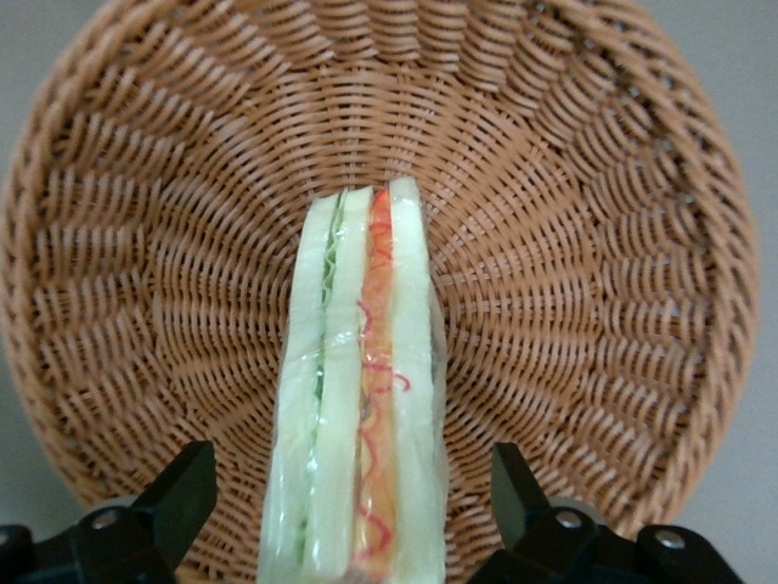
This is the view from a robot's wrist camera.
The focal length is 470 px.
> Range to the basket at column 585, row 242?
Options: 0.21 m | 0.11 m | 0.39 m | 0.71 m
0.21 m
> Vertically, in the gripper's view, how far is the basket at column 585, row 242 from the jaws' center line?
Options: 0.07 m down | 0.07 m up
0.07 m up
> how far is the basket at column 585, row 242 off the gripper centerline, left or right?
Options: 0.10 m right | 0.10 m left
0.10 m right
